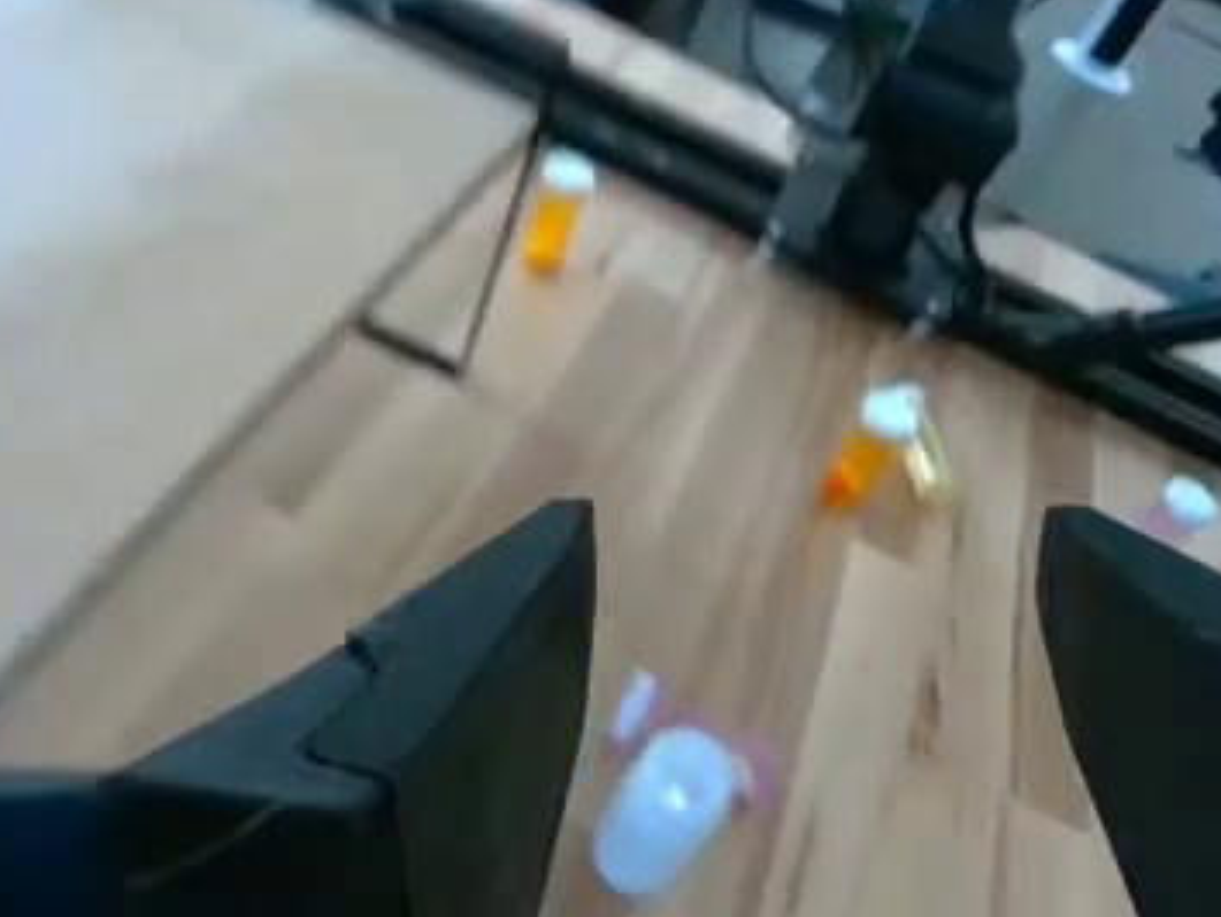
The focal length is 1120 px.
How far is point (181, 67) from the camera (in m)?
0.380
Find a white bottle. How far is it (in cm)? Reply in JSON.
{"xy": [674, 801], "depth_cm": 35.4}
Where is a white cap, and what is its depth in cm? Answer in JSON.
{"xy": [1188, 498], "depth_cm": 56.9}
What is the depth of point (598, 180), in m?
0.689
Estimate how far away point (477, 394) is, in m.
0.526
